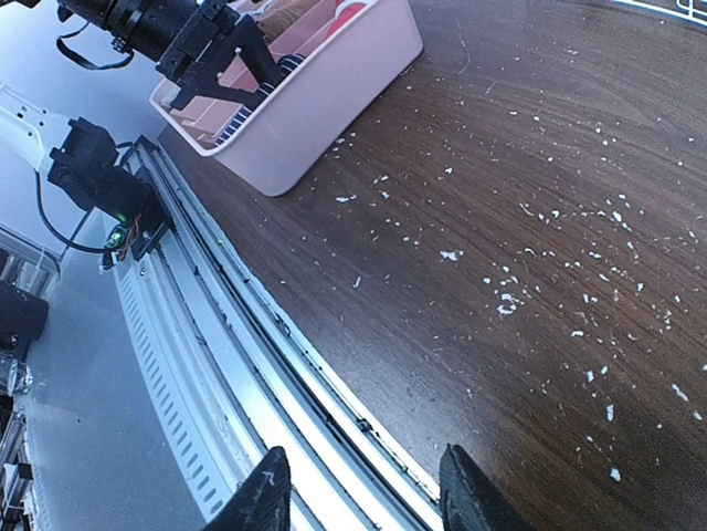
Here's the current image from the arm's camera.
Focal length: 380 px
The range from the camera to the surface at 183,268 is 356 millimetres.
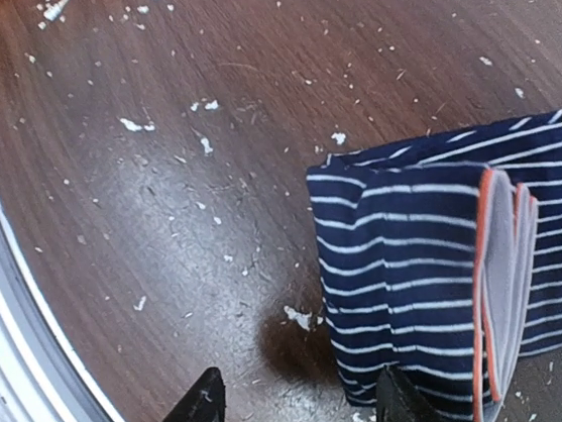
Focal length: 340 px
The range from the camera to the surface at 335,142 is 120 millimetres.
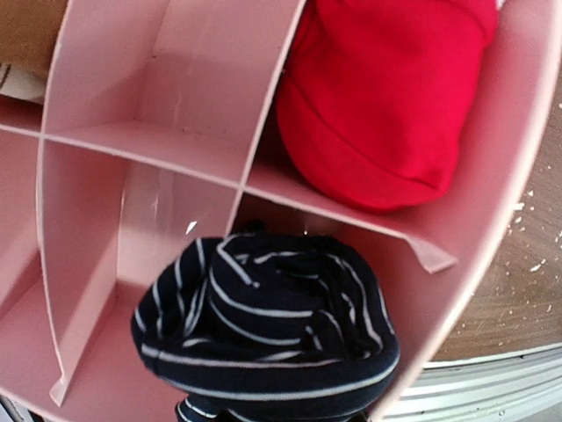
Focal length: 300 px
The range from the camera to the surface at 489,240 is 63 millimetres.
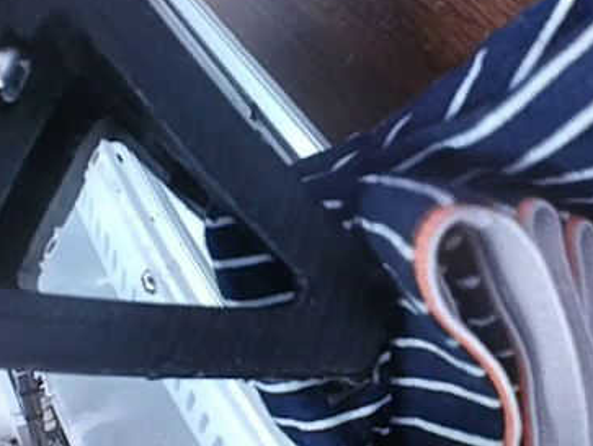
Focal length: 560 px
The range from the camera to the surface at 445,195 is 71 millimetres.
